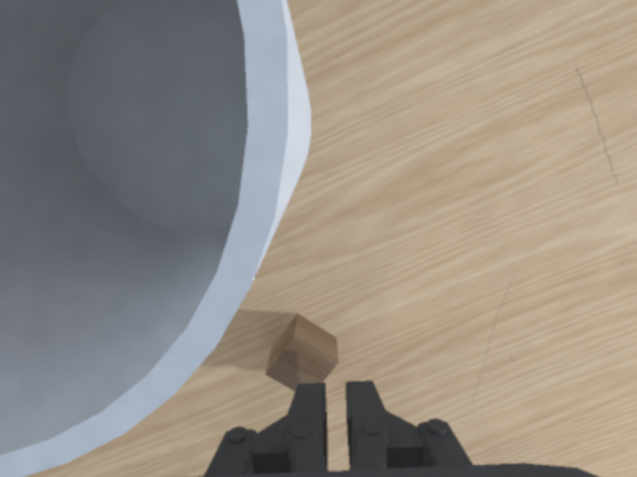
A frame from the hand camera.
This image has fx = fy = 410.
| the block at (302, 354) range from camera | 13.3 cm |
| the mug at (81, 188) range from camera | 12.3 cm |
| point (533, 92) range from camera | 13.1 cm |
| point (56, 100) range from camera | 12.2 cm |
